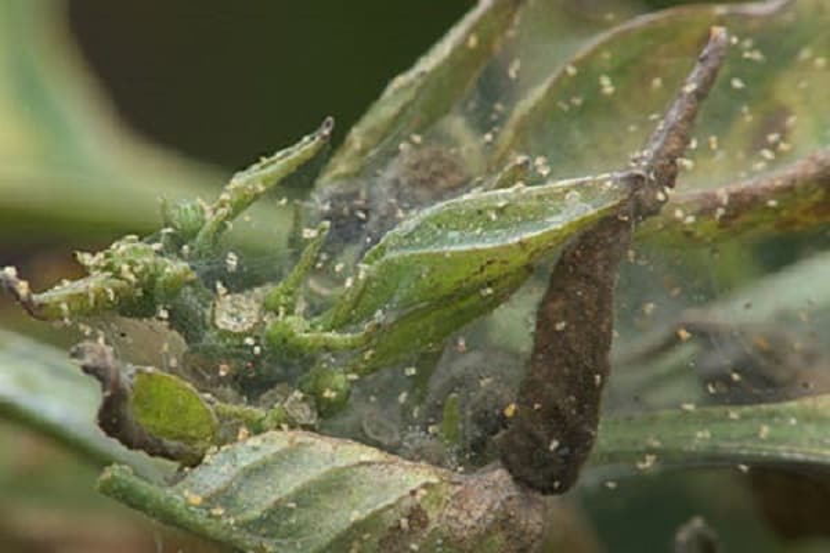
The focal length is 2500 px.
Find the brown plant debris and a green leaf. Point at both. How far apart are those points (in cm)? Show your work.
Brown plant debris: pixel (589, 306), depth ≈ 9.7 cm
Green leaf: pixel (473, 245), depth ≈ 9.5 cm
Offset in the image plane ≈ 0.5 cm
Depth offset = 9.7 - 9.5 = 0.2 cm
Straight-line distance = √(offset in the image plane² + depth offset²) = √(0.5² + 0.2²) = 0.5 cm
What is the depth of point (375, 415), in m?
0.101
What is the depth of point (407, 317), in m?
0.098
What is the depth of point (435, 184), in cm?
11.0
